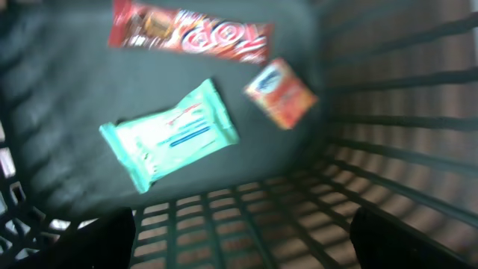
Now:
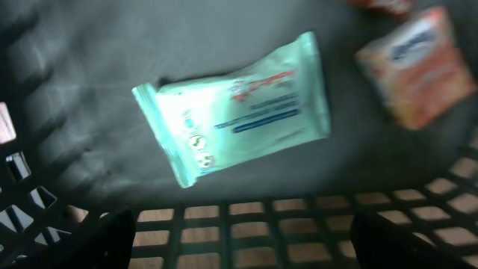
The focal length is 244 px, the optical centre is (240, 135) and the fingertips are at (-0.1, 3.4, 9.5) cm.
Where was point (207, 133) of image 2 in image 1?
[152, 150]
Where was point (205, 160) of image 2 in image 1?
[154, 168]
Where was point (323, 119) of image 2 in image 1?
[230, 130]
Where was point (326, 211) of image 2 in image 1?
[244, 192]
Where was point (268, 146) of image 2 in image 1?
[197, 153]
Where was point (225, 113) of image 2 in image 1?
[162, 134]
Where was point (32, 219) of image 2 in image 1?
[29, 228]
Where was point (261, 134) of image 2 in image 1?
[189, 145]
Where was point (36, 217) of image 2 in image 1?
[33, 227]
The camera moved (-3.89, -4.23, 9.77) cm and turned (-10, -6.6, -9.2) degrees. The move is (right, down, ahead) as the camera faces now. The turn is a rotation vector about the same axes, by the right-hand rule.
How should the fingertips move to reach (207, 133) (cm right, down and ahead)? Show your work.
Match in image 1: (152, 150)
Lens distortion: small
Corrected for the turn = (152, 150) rotated by (10, 6.6, 9.2) degrees = (184, 96)
Disparity in y = 96 - 133 = -37 px
Pixels from centre = 96 - 135 = -39 px
Depth = (focal length * move down - pixels from centre * move ahead) / disparity = (244 * (-4.23) - (-39) * 9.77) / (-37) = (-1032.12 - (-381.03)) / (-37) = -651.09 / (-37) = 17.6 cm
Right of the camera = (x - centre x) * depth / focal length = (207 - 240) * 17.6 / 244 = -2.4 cm
Down from the camera = (y - centre y) * depth / focal length = (133 - 135) * 17.6 / 244 = -0.1 cm
From the fingertips = (right, down, depth) - fingertips = (-2.4, -0.1, 17.6) - (-0.1, 3.4, 9.5) = (-2.3, -3.5, 8.1) cm
Between the fingers? no
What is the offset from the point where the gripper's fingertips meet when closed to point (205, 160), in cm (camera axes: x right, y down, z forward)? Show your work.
Match in image 1: (154, 168)
Lens distortion: small
Corrected for the turn = (154, 168) rotated by (10, 6.6, 9.2) degrees = (184, 114)
Disparity in y = 114 - 160 = -46 px
Pixels from centre = 114 - 135 = -21 px
Depth = (focal length * move down - pixels from centre * move ahead) / disparity = (244 * (-4.23) - (-21) * 9.77) / (-46) = (-1032.12 - (-205.17)) / (-46) = -826.95 / (-46) = 18.0 cm
Right of the camera = (x - centre x) * depth / focal length = (205 - 240) * 18.0 / 244 = -2.6 cm
Down from the camera = (y - centre y) * depth / focal length = (160 - 135) * 18.0 / 244 = 1.8 cm
From the fingertips = (right, down, depth) - fingertips = (-2.6, 1.8, 18.0) - (-0.1, 3.4, 9.5) = (-2.5, -1.6, 8.5) cm
Between the fingers? no
